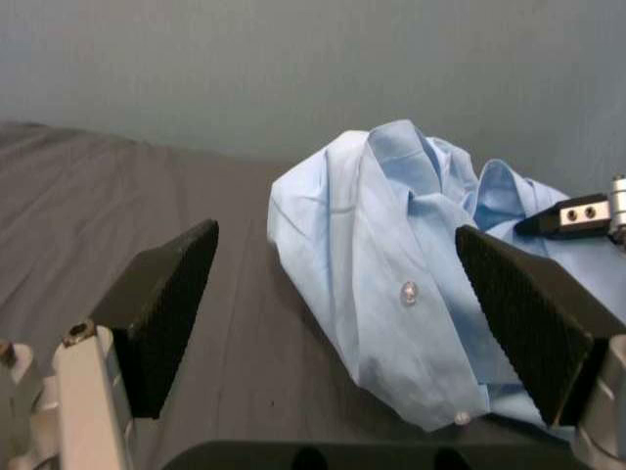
camera range to point (312, 103) ... 600 millimetres.
point (66, 264) vs point (231, 232) nearer camera ... Point (66, 264).
viewer distance to point (78, 22) ... 525 millimetres.
depth at point (584, 24) ... 580 millimetres.
deeper object, point (594, 417) vs point (287, 65) ... Point (287, 65).
